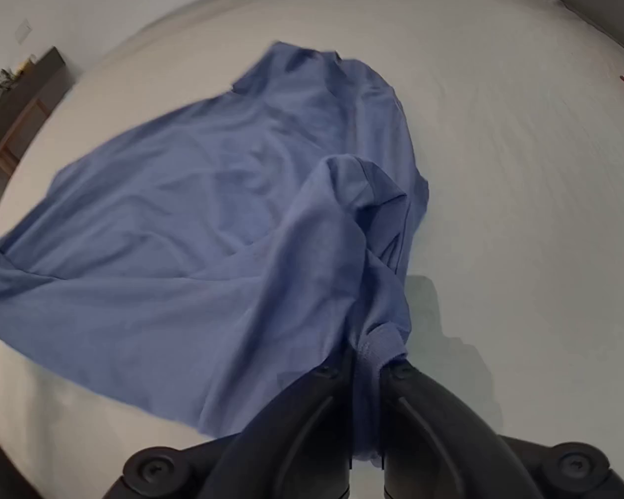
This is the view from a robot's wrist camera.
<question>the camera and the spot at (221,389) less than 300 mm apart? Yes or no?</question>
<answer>Yes</answer>
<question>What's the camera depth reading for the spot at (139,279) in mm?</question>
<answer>239</answer>
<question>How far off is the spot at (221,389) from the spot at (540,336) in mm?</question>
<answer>227</answer>
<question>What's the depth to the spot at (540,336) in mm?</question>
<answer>148</answer>
